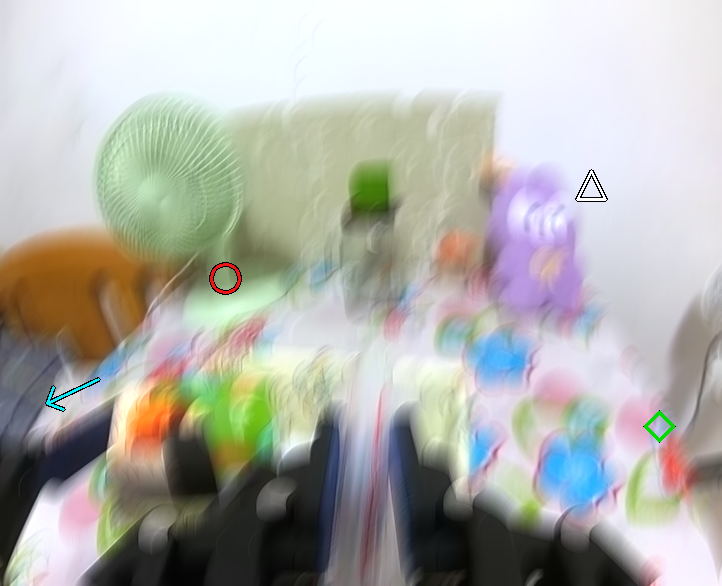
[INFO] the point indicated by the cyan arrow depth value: 64.4 centimeters
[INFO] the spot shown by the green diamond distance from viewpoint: 28.1 centimeters
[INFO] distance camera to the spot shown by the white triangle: 51.8 centimeters
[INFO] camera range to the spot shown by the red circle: 55.7 centimeters
